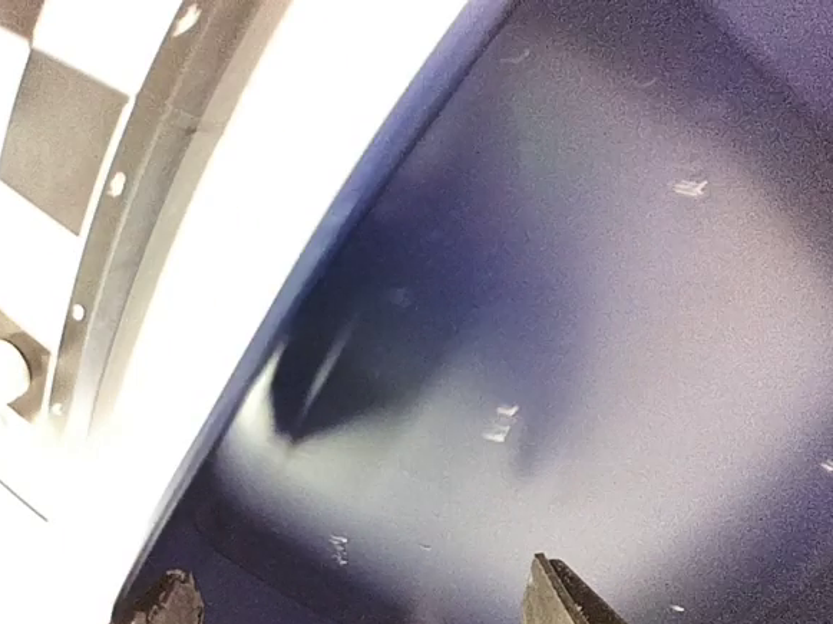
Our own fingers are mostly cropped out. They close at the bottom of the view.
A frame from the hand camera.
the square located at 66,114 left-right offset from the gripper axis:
left: 59 mm
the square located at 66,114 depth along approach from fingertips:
32 mm
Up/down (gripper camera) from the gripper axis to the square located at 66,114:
up
